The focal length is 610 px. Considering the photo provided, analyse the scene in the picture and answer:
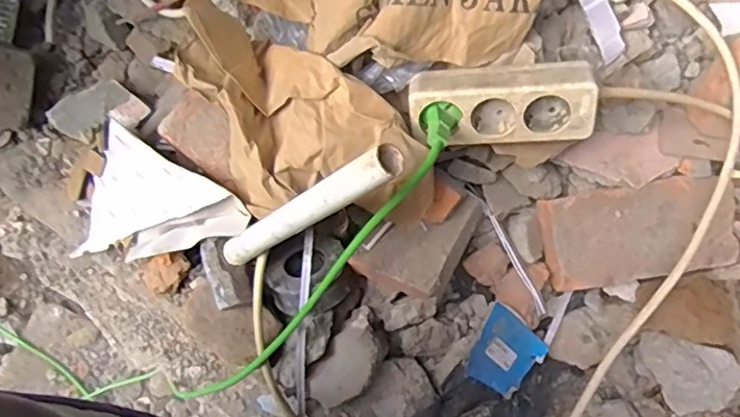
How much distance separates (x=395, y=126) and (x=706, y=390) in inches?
16.16

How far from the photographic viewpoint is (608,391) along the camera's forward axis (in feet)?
2.202

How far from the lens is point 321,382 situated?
0.621 m

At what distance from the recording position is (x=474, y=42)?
1.753 feet

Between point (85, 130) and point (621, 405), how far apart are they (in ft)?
2.096

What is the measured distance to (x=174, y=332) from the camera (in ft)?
3.048

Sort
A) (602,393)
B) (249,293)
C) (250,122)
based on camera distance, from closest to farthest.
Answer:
(250,122) < (249,293) < (602,393)

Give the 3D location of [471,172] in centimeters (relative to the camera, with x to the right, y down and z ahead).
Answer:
(10.3, -3.6, 62.1)

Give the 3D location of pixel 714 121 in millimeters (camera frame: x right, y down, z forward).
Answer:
(339, -86, 604)

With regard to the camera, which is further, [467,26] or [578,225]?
[578,225]

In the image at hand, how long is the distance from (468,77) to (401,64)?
0.059 m

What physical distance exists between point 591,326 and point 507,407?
12.5 centimetres

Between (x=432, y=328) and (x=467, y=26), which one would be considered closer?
(x=467, y=26)

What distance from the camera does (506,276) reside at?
0.655 meters

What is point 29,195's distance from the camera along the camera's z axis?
69.4 centimetres

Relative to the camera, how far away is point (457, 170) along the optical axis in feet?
2.036

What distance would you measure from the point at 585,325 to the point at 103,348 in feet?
3.286

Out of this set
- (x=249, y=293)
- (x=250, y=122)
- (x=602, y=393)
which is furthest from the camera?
(x=602, y=393)

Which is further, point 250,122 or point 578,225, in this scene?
point 578,225

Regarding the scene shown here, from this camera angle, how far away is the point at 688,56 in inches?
25.34

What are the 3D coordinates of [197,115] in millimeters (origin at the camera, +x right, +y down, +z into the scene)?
(-161, -87, 572)

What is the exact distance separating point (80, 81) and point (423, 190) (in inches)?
16.89

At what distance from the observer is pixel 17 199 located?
70.7 cm
